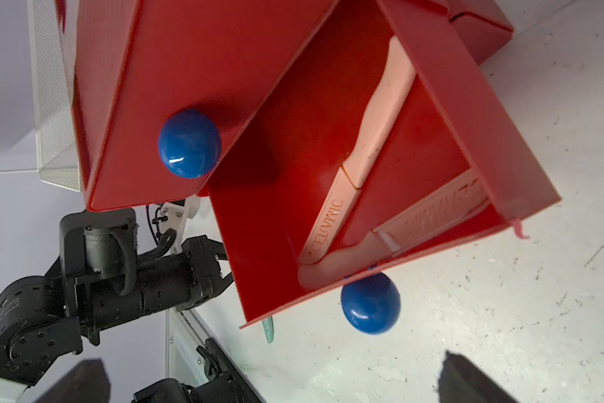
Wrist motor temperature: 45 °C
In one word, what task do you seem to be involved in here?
Storing
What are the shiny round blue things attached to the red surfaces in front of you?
Round blue knobs
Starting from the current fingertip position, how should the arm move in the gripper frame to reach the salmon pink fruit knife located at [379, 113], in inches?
2.4 inches to the right, 1.1 inches up and 5.1 inches forward, relative to the hand.
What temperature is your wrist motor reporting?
45 °C
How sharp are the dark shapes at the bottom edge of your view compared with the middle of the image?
They are blurry, while the middle of the image is fairly sharp.
